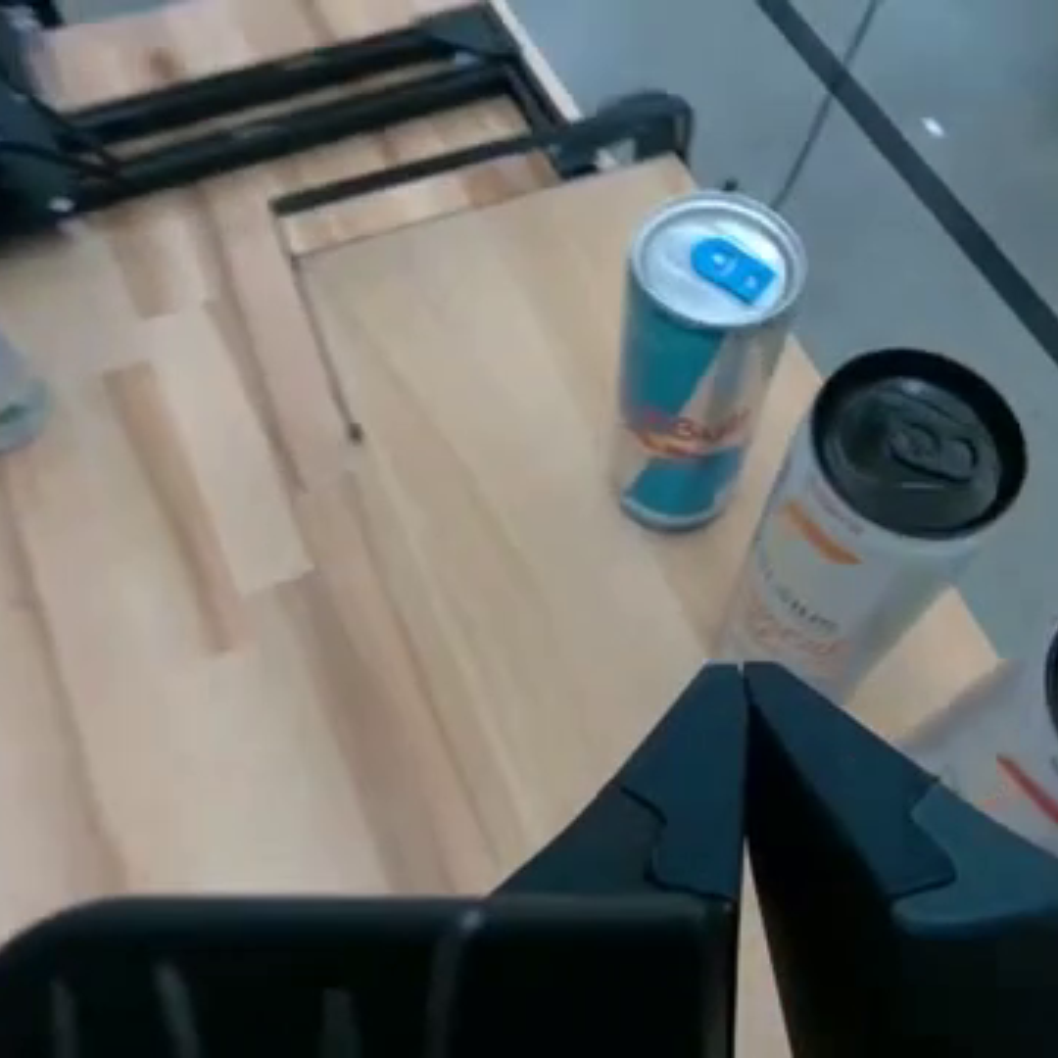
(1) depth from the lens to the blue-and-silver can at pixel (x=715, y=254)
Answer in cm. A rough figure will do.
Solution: 29 centimetres
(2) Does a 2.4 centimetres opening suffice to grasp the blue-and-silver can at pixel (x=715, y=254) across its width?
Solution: no
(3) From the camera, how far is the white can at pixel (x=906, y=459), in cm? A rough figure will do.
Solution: 23 centimetres
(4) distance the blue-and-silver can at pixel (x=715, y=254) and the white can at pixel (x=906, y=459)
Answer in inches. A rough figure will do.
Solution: 4 inches
